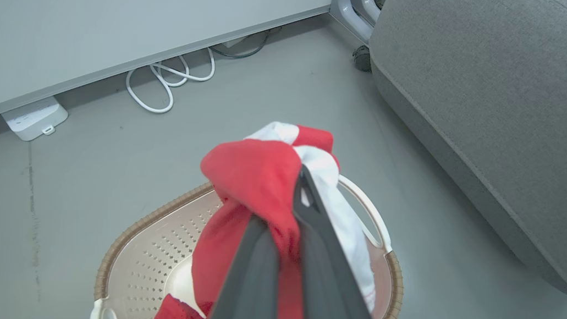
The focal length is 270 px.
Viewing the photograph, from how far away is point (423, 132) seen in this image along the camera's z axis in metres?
0.473

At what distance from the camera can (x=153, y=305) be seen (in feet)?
1.150

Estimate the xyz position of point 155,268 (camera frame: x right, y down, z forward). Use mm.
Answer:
(-168, 143, 361)

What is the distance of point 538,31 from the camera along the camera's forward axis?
0.270 m

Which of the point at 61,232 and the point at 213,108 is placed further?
the point at 213,108

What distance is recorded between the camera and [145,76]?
1.999ft

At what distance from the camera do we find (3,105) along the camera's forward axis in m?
0.463

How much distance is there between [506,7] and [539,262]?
347 mm

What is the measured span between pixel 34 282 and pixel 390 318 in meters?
0.502

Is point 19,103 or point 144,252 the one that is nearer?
point 144,252

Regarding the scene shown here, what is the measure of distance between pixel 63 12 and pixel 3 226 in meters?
0.360

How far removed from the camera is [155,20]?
483mm

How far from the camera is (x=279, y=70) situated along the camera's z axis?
0.649 meters

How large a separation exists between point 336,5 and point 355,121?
30.8 cm

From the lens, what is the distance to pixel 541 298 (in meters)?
0.418

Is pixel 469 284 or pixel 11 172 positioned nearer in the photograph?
pixel 469 284

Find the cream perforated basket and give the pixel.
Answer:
(127, 236)

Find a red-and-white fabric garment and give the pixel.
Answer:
[252,168]

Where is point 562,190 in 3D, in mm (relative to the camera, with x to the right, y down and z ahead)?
(326, 36, 290)
